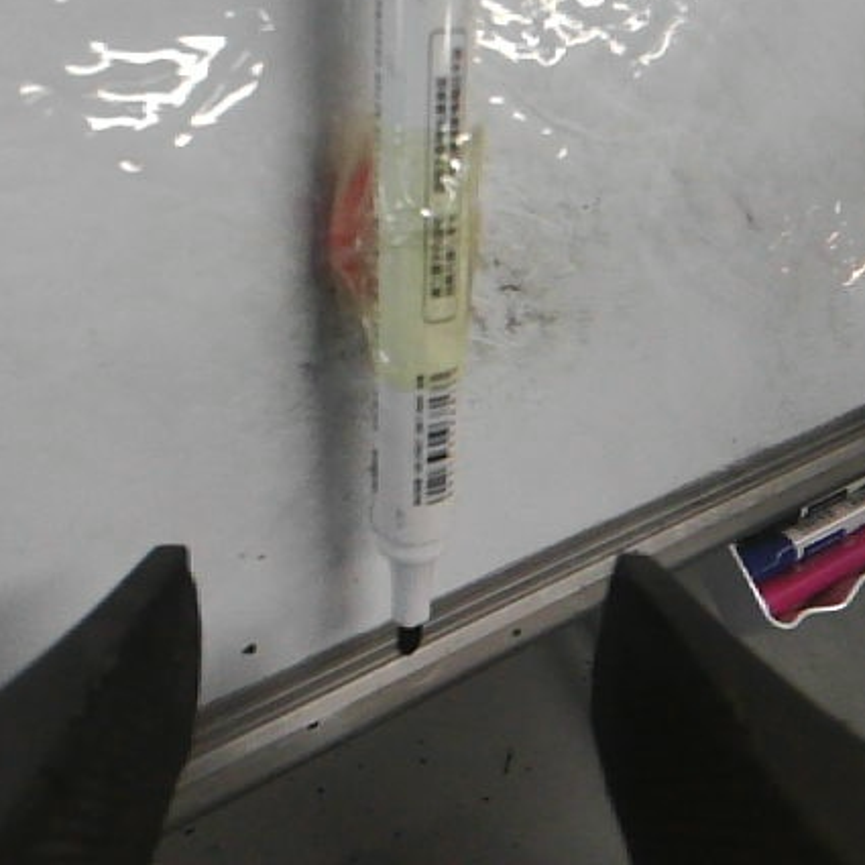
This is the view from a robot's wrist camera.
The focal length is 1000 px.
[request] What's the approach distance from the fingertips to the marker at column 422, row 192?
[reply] 2.8 inches
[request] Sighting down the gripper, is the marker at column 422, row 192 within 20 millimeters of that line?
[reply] nope
